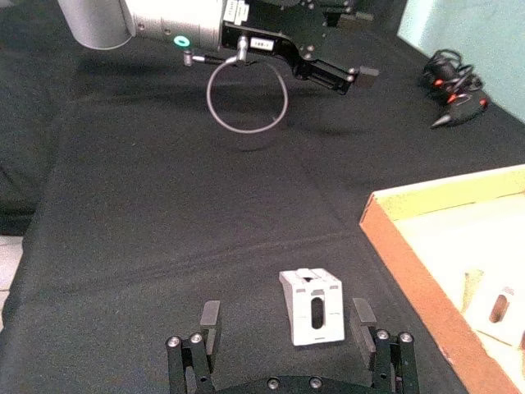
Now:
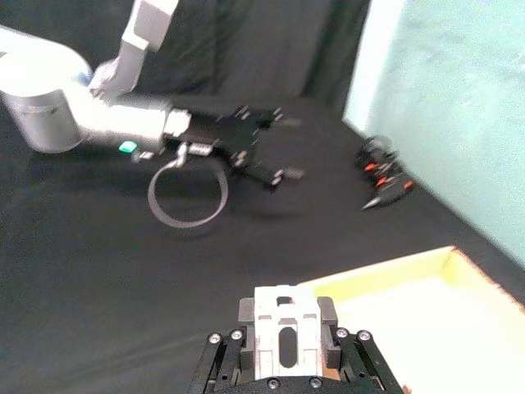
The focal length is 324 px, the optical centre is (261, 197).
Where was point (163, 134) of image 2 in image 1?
[223, 22]
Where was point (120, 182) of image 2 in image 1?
[168, 95]
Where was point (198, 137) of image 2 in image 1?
[260, 28]
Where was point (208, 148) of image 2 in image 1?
[271, 42]
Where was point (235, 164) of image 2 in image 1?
[304, 58]
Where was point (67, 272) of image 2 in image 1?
[126, 179]
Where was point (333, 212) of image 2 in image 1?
[399, 129]
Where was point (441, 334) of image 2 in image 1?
out of view
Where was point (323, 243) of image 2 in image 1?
[390, 160]
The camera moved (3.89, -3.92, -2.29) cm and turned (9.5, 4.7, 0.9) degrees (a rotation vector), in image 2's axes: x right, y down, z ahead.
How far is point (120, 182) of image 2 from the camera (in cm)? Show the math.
Same point in image 1: (168, 95)
Lens distortion: small
Without the rotation = (168, 95) rotated by (-9.5, -4.7, -0.9) degrees = (141, 151)
Parallax in y = 151 − 182 = -31 px
Pixels from centre = 151 − 197 = -46 px
Depth = (focal length × move down − pixels from centre × move ahead) / parallax = (324 × (-3.92) − (-46) × (-2.29)) / (-31) = (-1270.08 − 105.34) / (-31) = -1375.42 / (-31) = 44.4 cm
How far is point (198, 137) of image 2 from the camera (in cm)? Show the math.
Same point in image 1: (260, 28)
Lens distortion: small
Without the rotation = (260, 28) rotated by (-9.5, -4.7, -0.9) degrees = (232, 91)
Parallax in y = 91 − 137 = -46 px
Pixels from centre = 91 − 197 = -106 px
Depth = (focal length × move down − pixels from centre × move ahead) / parallax = (324 × (-3.92) − (-106) × (-2.29)) / (-46) = (-1270.08 − 242.74) / (-46) = -1512.82 / (-46) = 32.9 cm
